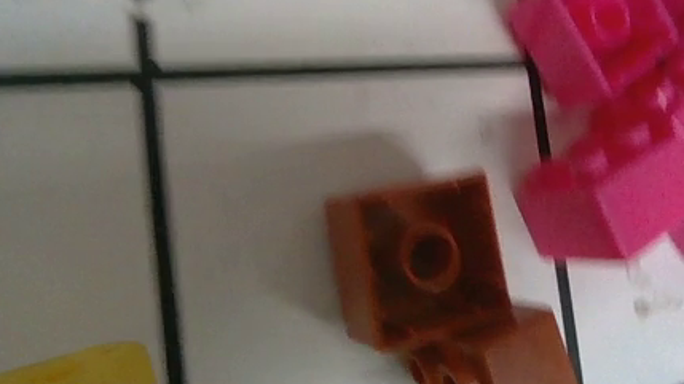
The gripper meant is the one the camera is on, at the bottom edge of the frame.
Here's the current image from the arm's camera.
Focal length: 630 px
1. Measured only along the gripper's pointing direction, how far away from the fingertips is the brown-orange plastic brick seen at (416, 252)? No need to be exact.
45 mm
